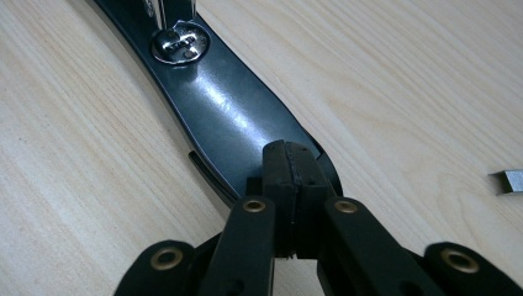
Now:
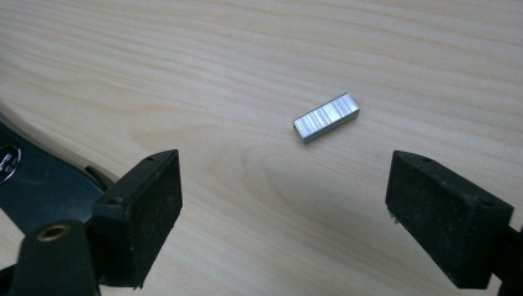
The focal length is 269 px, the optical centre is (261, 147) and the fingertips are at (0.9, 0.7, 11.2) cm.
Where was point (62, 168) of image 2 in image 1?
[258, 85]
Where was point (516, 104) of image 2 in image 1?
out of view
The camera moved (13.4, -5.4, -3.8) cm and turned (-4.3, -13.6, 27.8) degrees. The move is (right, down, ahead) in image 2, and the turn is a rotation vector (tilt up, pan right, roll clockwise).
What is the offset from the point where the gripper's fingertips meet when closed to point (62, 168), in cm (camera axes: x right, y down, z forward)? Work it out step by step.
Match in image 1: (258, 85)
Lens distortion: small
Corrected for the turn = (258, 85) rotated by (4.3, 13.6, -27.8) degrees = (286, 57)
Disparity in x = 286 - 62 = 224 px
Pixels from centre = 286 - 261 = 25 px
Depth = (focal length · move right - pixels from centre · move ahead) / disparity = (269 · 13.4 - 25 · (-3.8)) / 224 = (3604.6 - (-95)) / 224 = 3699.6 / 224 = 16.5 cm
Right of the camera = (x - centre x) · depth / focal length = (62 - 261) · 16.5 / 269 = -12.2 cm
Down from the camera = (y - centre y) · depth / focal length = (168 - 147) · 16.5 / 269 = 1.3 cm
From the fingertips = (right, down, depth) - fingertips = (-12.2, 1.3, 16.5) - (0.9, 0.7, 11.2) = (-13.1, 0.6, 5.3) cm
Would closing now pinch that exact spot? no
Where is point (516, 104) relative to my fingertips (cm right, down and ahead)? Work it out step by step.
Match in image 1: out of view, so can't triangulate
Depth ≈ 13.7 cm
Right of the camera = (x - centre x) · depth / focal length = (516 - 261) · 13.7 / 269 = 13.0 cm
Down from the camera = (y - centre y) · depth / focal length = (104 - 147) · 13.7 / 269 = -2.2 cm
From the fingertips = (right, down, depth) - fingertips = (13.0, -2.2, 13.7) - (0.9, 0.7, 11.2) = (12.1, -2.9, 2.5) cm
Would closing now pinch that exact spot? no
